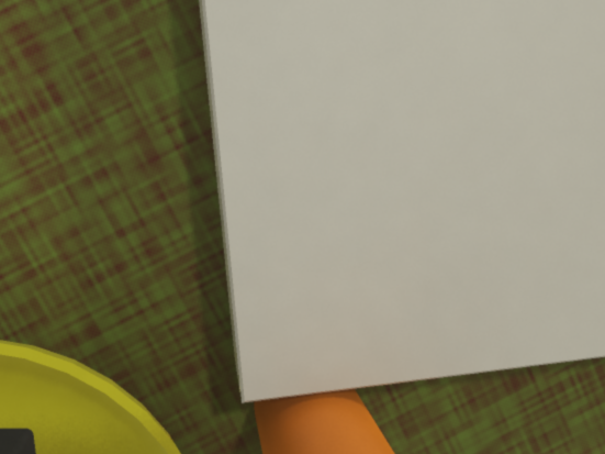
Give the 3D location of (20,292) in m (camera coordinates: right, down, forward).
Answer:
(-0.091, 0.021, 0.169)

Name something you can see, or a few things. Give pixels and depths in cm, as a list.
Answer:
- box (457, 159): 15.4 cm
- cylinder (324, 439): 13.9 cm

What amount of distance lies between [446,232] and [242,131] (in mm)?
63

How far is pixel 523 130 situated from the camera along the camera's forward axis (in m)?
0.16

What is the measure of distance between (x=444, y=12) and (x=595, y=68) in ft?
0.15

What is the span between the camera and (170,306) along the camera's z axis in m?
0.18

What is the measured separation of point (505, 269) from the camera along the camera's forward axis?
16.2cm

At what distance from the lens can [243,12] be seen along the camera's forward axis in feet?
0.45

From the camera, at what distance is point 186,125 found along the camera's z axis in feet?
0.56

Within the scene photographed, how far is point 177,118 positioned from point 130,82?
0.02 meters

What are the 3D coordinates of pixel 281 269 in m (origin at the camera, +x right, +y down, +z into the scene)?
(-0.006, 0.012, 0.150)

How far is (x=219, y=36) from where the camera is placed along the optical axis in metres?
0.14

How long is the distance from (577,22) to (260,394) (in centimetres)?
13.2

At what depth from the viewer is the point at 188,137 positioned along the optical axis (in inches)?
6.76

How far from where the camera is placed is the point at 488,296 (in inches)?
6.37
